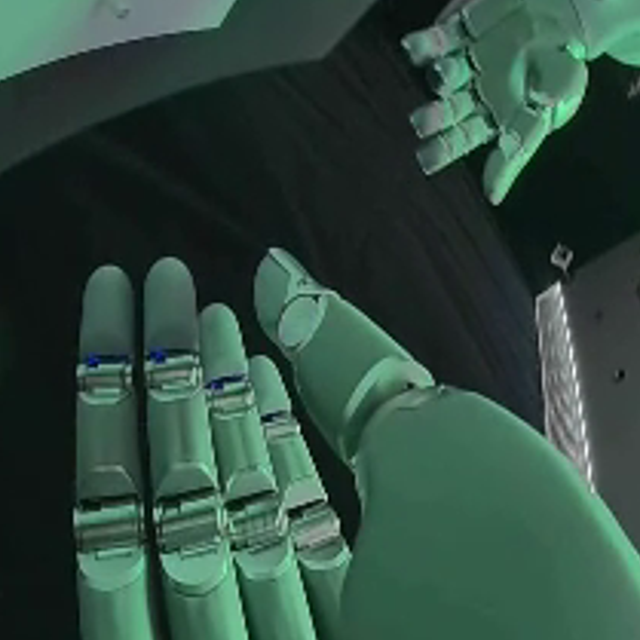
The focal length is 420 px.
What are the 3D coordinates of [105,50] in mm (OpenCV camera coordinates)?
(-169, -171, 287)

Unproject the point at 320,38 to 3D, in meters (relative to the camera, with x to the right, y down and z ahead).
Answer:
(-0.012, -0.386, 0.666)

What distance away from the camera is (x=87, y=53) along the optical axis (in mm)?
271

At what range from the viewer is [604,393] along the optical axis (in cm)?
175.8

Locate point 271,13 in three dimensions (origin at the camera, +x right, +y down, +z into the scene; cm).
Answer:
(-6.7, -29.4, 46.1)

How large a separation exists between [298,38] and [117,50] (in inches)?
14.23

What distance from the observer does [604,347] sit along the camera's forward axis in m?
1.950

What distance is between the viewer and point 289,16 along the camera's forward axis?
1.652 ft

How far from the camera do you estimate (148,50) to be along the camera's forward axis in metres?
0.335

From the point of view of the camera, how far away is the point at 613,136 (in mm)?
2223

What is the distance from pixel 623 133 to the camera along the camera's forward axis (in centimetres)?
217.9

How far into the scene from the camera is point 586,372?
1.941 m

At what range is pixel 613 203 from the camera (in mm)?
2398
